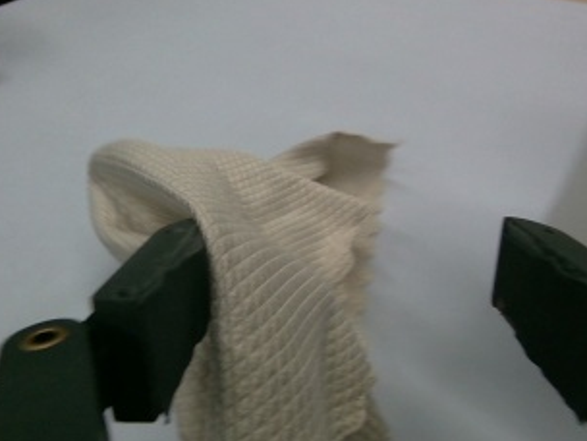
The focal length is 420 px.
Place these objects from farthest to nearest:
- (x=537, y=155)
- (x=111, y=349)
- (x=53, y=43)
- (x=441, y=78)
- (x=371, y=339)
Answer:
(x=53, y=43) > (x=441, y=78) > (x=537, y=155) > (x=371, y=339) > (x=111, y=349)

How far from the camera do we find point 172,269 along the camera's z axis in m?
0.08

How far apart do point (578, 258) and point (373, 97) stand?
21.6 centimetres

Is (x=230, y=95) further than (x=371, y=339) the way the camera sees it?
Yes

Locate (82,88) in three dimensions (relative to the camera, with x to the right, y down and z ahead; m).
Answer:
(-0.162, -0.102, 0.331)

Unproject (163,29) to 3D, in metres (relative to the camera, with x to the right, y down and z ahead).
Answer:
(-0.117, -0.172, 0.385)

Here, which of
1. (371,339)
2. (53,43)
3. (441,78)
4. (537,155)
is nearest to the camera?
(371,339)

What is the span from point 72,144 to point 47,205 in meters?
0.06

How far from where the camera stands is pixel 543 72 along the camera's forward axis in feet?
0.88

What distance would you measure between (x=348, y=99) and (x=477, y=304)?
0.16 metres

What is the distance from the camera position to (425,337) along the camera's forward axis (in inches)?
6.31

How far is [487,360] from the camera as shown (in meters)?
0.15

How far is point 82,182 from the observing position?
25.3cm

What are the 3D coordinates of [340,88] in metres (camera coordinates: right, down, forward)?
(0.033, -0.090, 0.284)

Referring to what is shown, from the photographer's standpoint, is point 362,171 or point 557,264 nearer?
point 557,264

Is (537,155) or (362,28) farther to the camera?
(362,28)

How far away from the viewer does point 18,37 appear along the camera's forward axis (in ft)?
1.36

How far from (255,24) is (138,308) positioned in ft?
1.17

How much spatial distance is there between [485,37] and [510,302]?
28.5 cm

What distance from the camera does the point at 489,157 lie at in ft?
0.72

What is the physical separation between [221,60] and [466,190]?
8.65 inches

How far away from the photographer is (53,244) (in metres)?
0.22

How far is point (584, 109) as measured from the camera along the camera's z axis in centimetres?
23.7
